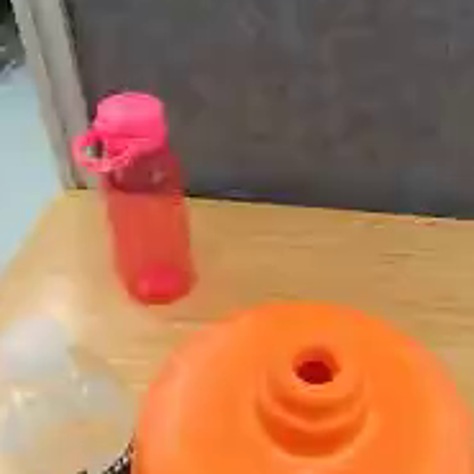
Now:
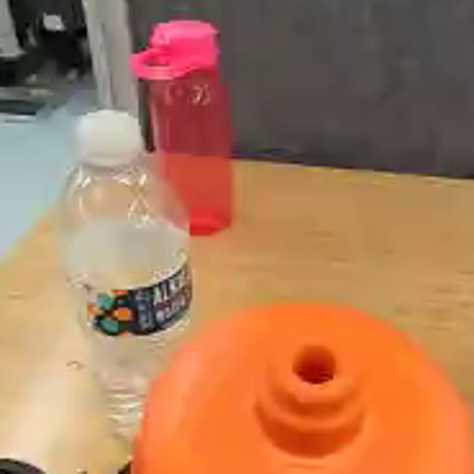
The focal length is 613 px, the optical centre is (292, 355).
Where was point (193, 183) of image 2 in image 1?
[149, 253]
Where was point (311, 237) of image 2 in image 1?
[275, 300]
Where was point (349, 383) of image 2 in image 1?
moved
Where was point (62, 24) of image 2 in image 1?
out of view
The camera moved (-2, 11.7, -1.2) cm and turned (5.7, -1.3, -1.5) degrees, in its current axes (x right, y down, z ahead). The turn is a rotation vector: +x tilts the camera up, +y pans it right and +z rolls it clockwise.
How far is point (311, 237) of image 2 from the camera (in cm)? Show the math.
Match in image 1: (275, 300)
Lens distortion: small
Without the rotation = (275, 300) rotated by (-5.7, 1.3, 1.5) degrees = (290, 361)
Parallax in y = 361 - 237 = 124 px
Pixels from centre = 361 - 355 = 6 px
Depth = (focal length · move down - pixels from centre · move ahead) / parallax = (613 · 11.7 - 6 · (-1.2)) / 124 = (7172.1 - (-7.2)) / 124 = 7179.3 / 124 = 57.9 cm
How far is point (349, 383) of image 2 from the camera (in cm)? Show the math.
Match in image 1: it moved, so can't triangulate
Estimated depth ≈ 10.5 cm
